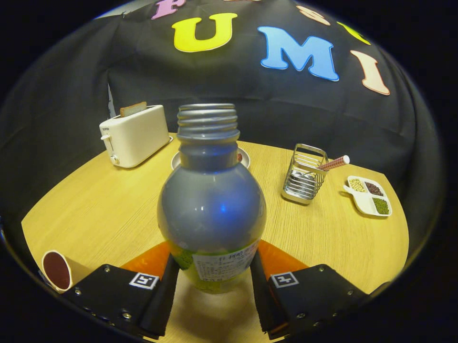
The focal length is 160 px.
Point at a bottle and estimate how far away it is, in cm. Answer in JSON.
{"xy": [212, 205], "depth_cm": 7.0}
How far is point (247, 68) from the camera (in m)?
0.457
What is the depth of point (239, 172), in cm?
8.1
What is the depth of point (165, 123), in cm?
49.3
